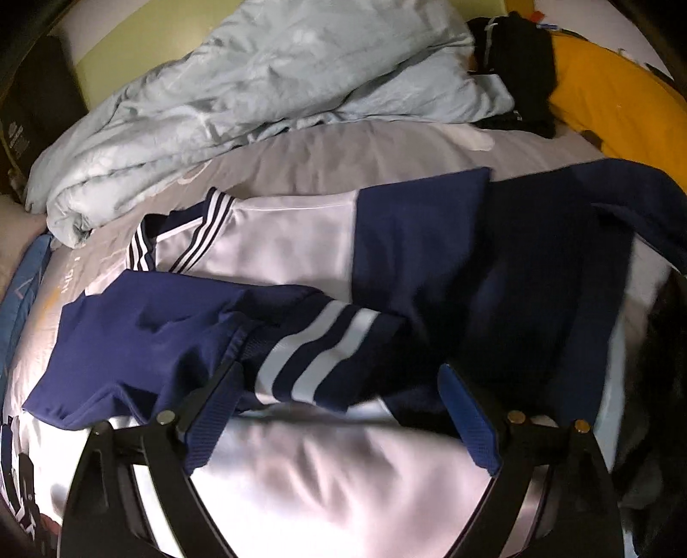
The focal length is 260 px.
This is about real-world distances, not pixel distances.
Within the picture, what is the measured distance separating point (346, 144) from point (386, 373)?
1.003ft

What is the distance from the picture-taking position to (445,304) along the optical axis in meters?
0.138

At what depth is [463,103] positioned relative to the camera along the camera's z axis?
285 millimetres

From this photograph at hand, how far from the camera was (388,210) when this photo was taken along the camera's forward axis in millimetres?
186

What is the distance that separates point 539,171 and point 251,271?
1.094 feet

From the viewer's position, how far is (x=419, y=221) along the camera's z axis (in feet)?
0.527

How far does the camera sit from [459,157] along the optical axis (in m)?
0.252

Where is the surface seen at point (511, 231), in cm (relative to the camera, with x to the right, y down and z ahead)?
(12.1, -4.1, 15.7)

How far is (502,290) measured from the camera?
13.8 cm

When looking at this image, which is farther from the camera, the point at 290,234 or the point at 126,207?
the point at 126,207

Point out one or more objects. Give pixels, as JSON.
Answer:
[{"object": "yellow cover", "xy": [614, 102]}, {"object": "black garment", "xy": [520, 56]}]

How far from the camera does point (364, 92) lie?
1.041ft

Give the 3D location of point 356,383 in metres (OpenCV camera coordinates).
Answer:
(0.007, 0.041, 0.111)

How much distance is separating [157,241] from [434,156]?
356mm

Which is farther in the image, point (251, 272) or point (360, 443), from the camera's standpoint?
point (251, 272)

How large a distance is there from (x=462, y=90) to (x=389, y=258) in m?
0.326

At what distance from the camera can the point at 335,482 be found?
0.091 m

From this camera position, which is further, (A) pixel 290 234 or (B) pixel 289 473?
(A) pixel 290 234
